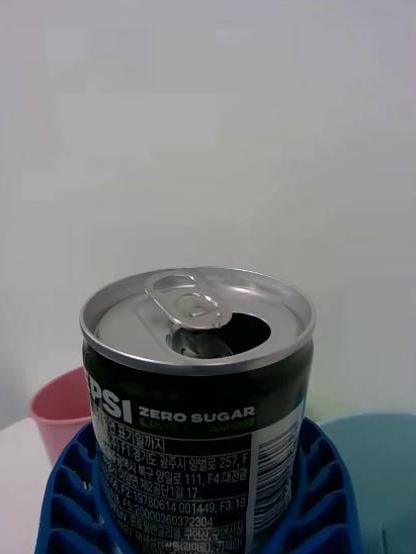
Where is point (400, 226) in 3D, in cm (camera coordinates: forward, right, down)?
(30.6, 14.6, -3.8)

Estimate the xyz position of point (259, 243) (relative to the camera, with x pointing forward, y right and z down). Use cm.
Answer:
(38.9, 5.0, -3.3)

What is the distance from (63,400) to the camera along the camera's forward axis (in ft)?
1.683

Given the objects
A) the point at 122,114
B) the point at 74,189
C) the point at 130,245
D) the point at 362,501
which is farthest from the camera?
the point at 74,189

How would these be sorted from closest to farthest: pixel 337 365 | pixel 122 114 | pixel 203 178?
pixel 337 365, pixel 203 178, pixel 122 114

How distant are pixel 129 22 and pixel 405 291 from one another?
38.7 centimetres

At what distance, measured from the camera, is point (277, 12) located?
328mm

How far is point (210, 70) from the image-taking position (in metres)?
0.379

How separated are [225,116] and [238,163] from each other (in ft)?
0.147

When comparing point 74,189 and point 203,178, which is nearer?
point 203,178

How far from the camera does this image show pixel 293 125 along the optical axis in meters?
0.340

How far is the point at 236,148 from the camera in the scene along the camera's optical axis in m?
0.380

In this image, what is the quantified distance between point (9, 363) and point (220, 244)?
709 millimetres

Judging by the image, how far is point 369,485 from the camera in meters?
0.312

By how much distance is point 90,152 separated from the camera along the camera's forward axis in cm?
51.7

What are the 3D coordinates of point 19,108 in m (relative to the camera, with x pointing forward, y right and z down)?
(0.594, -0.283, -0.254)

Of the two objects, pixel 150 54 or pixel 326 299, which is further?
pixel 150 54

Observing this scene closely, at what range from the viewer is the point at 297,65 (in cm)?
32.7

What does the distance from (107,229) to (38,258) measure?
0.215m

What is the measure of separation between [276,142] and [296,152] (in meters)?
0.021

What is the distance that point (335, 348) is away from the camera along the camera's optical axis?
365mm

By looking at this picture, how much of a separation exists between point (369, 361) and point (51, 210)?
49.8cm

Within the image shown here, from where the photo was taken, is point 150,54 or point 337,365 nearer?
point 337,365
